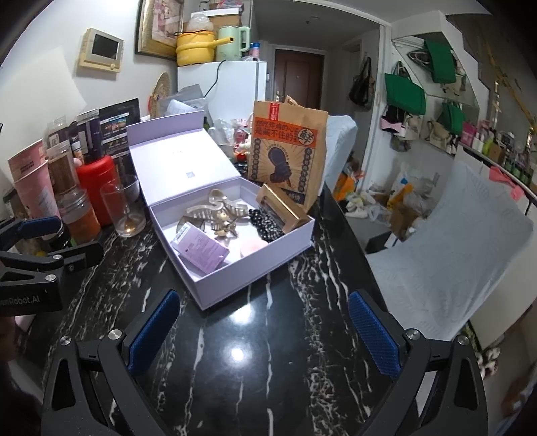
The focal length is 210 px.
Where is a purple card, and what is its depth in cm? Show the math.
Pixel: (201, 250)
Opposite edges: (187, 260), (208, 236)
Span in pixels = sqrt((208 - 187)^2 + (260 - 236)^2) = 32 px
True span: about 5.0 cm
Depth = focal length * true span / span in pixels = 210 * 5.0 / 32 = 32.8 cm
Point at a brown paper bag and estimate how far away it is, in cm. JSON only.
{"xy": [289, 151], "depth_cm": 40.0}
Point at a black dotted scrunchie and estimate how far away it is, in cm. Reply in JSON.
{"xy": [265, 225], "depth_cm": 36.1}
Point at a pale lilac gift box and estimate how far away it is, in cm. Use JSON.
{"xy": [235, 272], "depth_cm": 26.5}
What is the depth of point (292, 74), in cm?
298.1
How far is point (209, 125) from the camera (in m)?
0.704
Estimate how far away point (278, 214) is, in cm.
33.9
